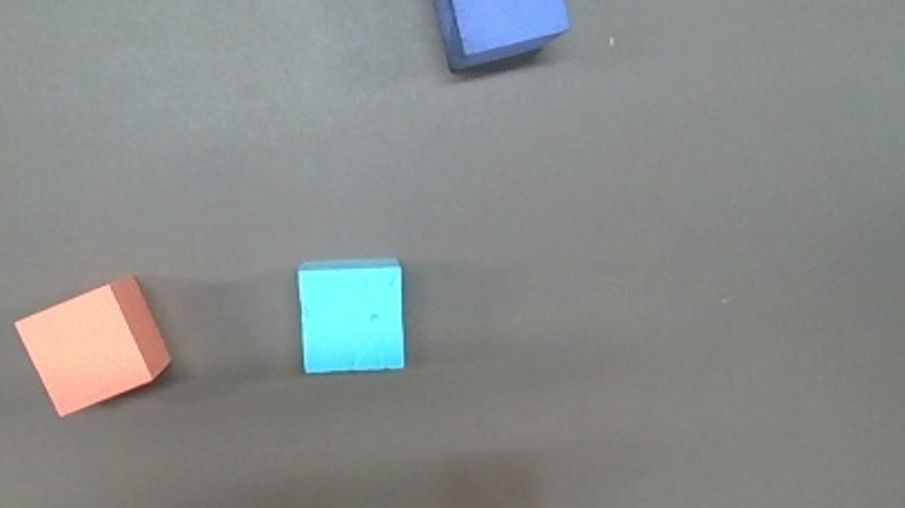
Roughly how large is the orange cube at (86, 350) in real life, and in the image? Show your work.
Real size ≈ 7.3 cm
Opposite edges: (38, 370), (153, 323)
Apparent size = √((153 - 38)² + (370 - 323)²) = 124 px
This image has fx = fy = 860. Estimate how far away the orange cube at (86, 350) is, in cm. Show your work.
Depth = focal length × real size / apparent size = 860 × 7.3 / 124 = 50.6 cm
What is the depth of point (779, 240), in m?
0.55
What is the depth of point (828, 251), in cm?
55.1
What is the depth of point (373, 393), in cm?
56.4
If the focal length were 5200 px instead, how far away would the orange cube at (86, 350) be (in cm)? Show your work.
Depth = focal length × real size / apparent size = 5200 × 7.3 / 124 = 306.1 cm
